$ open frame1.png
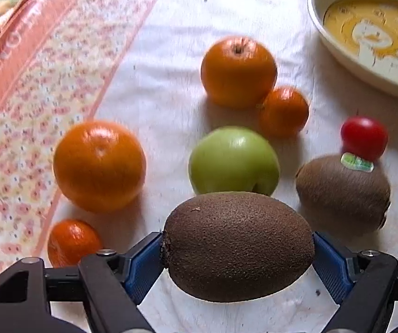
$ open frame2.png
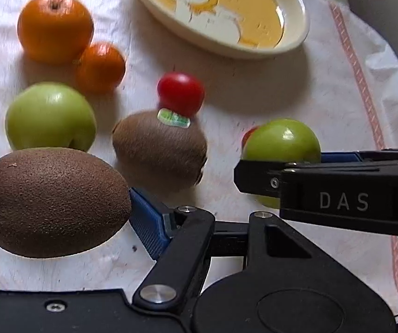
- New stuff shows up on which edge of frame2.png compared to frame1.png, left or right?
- right
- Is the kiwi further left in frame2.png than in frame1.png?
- yes
